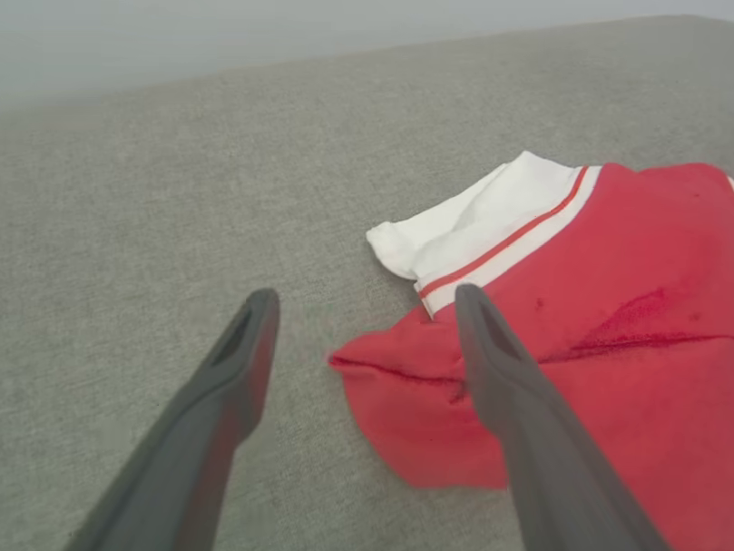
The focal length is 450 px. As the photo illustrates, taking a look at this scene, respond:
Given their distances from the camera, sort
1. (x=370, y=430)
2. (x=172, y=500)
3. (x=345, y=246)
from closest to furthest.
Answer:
(x=172, y=500)
(x=370, y=430)
(x=345, y=246)

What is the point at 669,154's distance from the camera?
0.30m

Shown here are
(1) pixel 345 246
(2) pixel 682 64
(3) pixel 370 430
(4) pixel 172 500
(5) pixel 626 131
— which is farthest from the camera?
(2) pixel 682 64

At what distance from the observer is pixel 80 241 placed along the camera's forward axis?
0.23 meters

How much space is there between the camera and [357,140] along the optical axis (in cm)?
28.7

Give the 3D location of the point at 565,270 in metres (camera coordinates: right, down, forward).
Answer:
(0.086, -0.002, 0.189)

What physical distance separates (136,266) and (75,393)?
6.4 cm

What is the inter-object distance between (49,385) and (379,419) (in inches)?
5.39

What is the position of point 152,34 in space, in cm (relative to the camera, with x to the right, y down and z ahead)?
(-20.8, -23.3, 43.1)

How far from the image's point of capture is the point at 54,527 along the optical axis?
159 mm

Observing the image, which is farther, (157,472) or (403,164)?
(403,164)

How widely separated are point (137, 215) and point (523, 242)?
19.8 cm

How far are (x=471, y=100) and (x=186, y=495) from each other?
0.32m

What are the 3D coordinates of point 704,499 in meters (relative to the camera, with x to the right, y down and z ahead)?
(0.123, 0.082, 0.154)

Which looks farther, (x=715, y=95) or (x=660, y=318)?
(x=715, y=95)

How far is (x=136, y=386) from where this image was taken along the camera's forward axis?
189mm

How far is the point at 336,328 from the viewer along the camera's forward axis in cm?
20.9

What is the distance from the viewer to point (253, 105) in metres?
0.31

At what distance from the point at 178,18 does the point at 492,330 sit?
474mm

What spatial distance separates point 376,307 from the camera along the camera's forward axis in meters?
0.22

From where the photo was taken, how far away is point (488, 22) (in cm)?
56.5

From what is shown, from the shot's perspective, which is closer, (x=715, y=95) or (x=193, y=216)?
(x=193, y=216)

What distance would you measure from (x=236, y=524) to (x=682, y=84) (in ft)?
1.51
